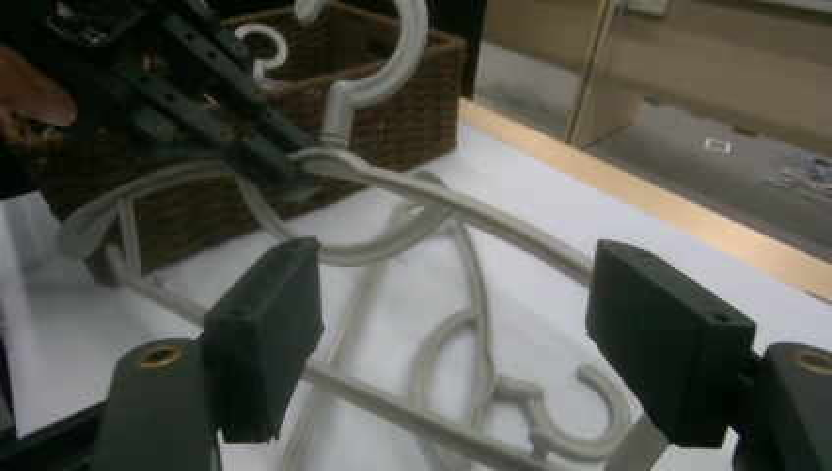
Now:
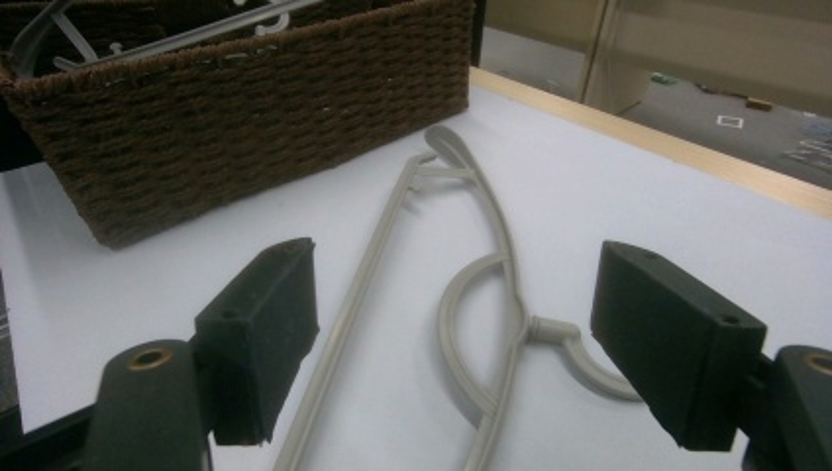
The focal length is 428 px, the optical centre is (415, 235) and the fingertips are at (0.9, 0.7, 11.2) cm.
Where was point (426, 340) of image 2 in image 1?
[401, 392]
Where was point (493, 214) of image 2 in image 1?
[472, 268]
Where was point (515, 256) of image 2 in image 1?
[488, 312]
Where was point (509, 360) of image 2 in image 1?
[475, 415]
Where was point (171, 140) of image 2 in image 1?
[170, 188]
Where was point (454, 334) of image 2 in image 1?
[426, 390]
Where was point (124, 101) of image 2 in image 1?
[128, 155]
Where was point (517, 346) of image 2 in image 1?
[484, 402]
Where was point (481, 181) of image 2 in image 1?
[463, 232]
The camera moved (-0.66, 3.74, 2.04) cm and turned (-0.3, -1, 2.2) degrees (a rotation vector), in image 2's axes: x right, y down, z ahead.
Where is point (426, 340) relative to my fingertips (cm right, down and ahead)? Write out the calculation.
In image 1: (401, 392)
Lens distortion: small
With the camera's turn undone = (401, 392) rotated by (0.3, 1, -2.2) degrees = (414, 390)
Disparity in y = 390 - 340 = 50 px
Pixels from centre = 390 - 235 = 155 px
Depth = (focal length * move down - pixels from centre * move ahead) / disparity = (428 * 3.74 - 155 * 2.04) / 50 = (1600.72 - 316.2) / 50 = 1284.52 / 50 = 25.7 cm
Right of the camera = (x - centre x) * depth / focal length = (426 - 415) * 25.7 / 428 = 0.7 cm
Down from the camera = (y - centre y) * depth / focal length = (340 - 235) * 25.7 / 428 = 6.3 cm
Offset = (right, down, depth) - fingertips = (0.7, 6.3, 25.7) - (0.9, 0.7, 11.2) = (-0.2, 5.6, 14.5) cm
Would closing now pinch that exact spot? no
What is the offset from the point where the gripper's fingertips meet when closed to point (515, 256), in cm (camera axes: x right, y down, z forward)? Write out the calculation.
In image 1: (488, 312)
Lens distortion: small
With the camera's turn undone = (488, 312) rotated by (0.3, 1, -2.2) degrees = (499, 307)
Disparity in y = 307 - 256 = 51 px
Pixels from centre = 307 - 235 = 72 px
Depth = (focal length * move down - pixels from centre * move ahead) / disparity = (428 * 3.74 - 72 * 2.04) / 51 = (1600.72 - 146.88) / 51 = 1453.84 / 51 = 28.5 cm
Right of the camera = (x - centre x) * depth / focal length = (515 - 415) * 28.5 / 428 = 6.7 cm
Down from the camera = (y - centre y) * depth / focal length = (256 - 235) * 28.5 / 428 = 1.4 cm
Offset = (right, down, depth) - fingertips = (6.7, 1.4, 28.5) - (0.9, 0.7, 11.2) = (5.8, 0.7, 17.3) cm
Would closing now pinch that exact spot? no
